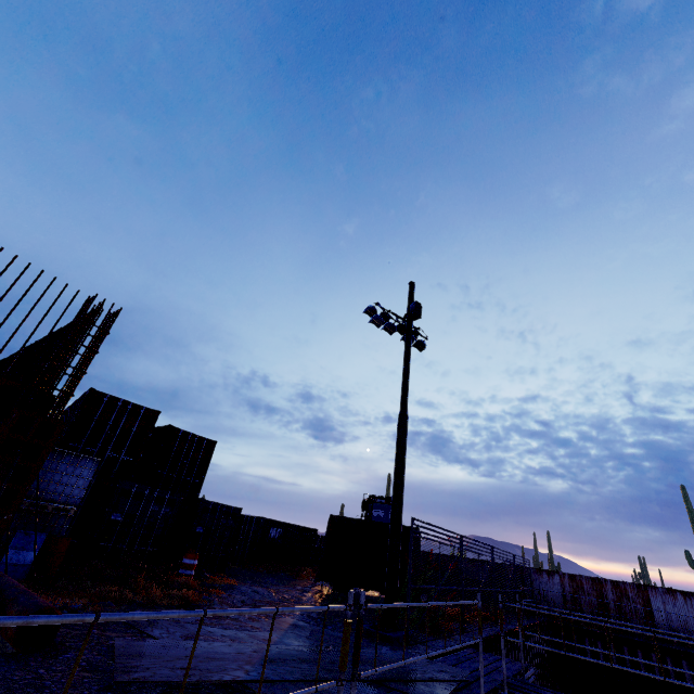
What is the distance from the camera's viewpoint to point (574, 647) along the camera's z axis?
17.0 m

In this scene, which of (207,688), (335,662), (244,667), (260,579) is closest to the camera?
(207,688)

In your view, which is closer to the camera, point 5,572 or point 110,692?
point 110,692

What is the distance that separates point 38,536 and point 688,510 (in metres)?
39.2

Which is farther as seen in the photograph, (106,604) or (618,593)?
(618,593)

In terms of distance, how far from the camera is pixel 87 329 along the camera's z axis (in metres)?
7.43

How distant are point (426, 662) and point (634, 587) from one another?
19.4m

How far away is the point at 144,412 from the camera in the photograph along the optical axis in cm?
1294

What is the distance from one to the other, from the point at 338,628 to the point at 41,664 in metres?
6.30

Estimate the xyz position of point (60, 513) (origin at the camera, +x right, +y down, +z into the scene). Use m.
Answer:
(-7.26, 4.21, 8.78)

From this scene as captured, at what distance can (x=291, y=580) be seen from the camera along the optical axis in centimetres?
1714

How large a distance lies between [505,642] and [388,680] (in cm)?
919

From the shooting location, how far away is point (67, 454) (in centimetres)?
910

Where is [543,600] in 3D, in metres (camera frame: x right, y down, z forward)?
(10.71, 13.78, 18.89)

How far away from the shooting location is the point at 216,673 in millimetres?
4543

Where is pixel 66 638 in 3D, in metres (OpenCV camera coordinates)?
(-4.07, 4.23, 5.04)

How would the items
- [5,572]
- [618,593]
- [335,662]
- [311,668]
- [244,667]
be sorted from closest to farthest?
[244,667] < [311,668] < [335,662] < [5,572] < [618,593]

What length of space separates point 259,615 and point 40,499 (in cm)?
607

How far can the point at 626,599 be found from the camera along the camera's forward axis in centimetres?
1848

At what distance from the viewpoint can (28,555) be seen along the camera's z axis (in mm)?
7422

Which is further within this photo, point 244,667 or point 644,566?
point 644,566

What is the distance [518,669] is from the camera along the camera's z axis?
24.6 ft

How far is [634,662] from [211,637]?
20492 mm
